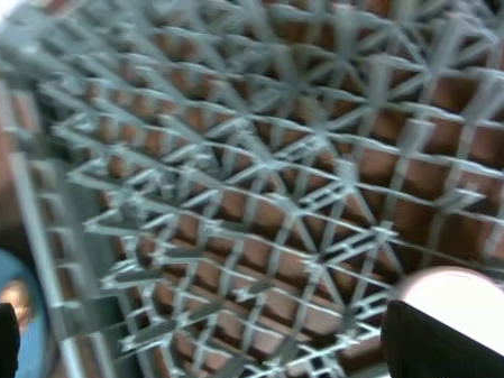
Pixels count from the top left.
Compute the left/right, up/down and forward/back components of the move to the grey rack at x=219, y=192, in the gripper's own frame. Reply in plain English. Move 1.3 cm to the right, 7.4 cm down and 26.5 cm forward.
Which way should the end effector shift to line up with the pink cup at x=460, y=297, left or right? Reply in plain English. From what I can see, right.
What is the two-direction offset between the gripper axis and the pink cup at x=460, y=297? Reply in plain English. Aligning the claw with the pink cup at x=460, y=297 in the end effector's frame takes 14.2 cm to the right and 6.1 cm down.
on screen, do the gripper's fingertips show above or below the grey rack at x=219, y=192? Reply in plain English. The gripper's fingertips appear below the grey rack at x=219, y=192 in the shot.
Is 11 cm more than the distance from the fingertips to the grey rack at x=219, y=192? No.
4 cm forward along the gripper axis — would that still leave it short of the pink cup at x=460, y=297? Yes.
